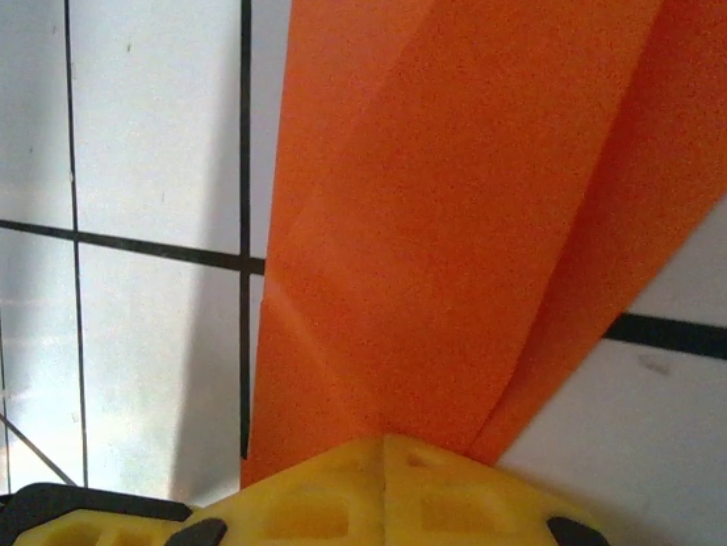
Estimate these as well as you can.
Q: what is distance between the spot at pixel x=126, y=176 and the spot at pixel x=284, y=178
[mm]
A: 74 mm
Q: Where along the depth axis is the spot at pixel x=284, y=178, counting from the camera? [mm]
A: 107 mm
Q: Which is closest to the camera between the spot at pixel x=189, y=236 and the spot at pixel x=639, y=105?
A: the spot at pixel x=639, y=105
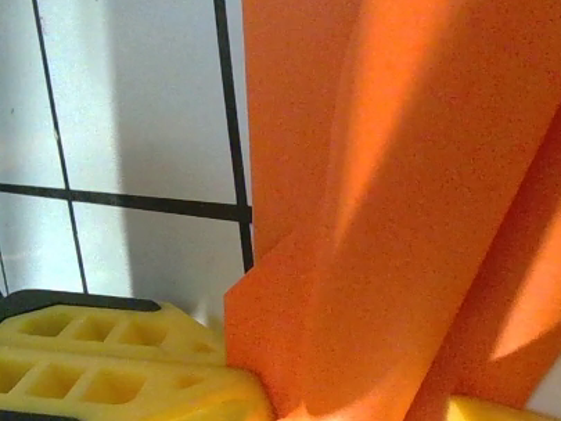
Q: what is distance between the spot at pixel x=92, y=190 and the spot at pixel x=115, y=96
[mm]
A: 38 mm
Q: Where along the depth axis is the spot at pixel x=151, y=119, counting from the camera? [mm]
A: 146 mm
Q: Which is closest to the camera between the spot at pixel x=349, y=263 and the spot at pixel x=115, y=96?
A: the spot at pixel x=349, y=263
